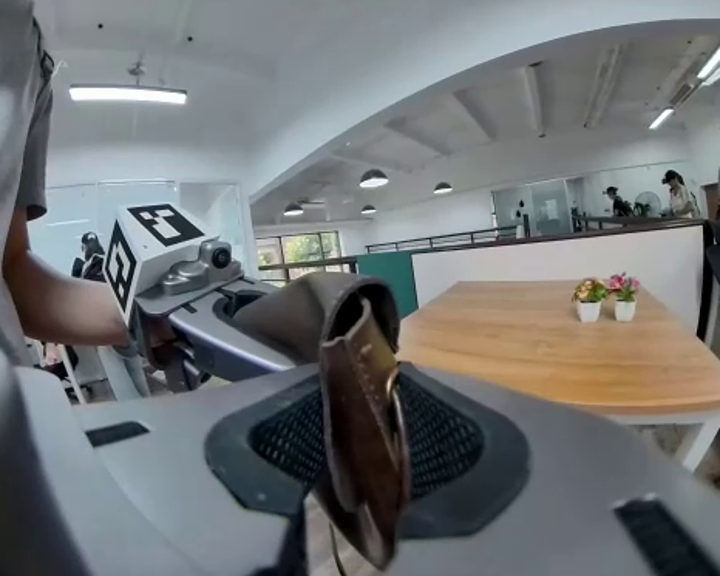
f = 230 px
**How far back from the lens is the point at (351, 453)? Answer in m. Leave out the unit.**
0.10

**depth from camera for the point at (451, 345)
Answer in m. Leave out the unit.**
0.69

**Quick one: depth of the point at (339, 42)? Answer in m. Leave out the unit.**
1.62

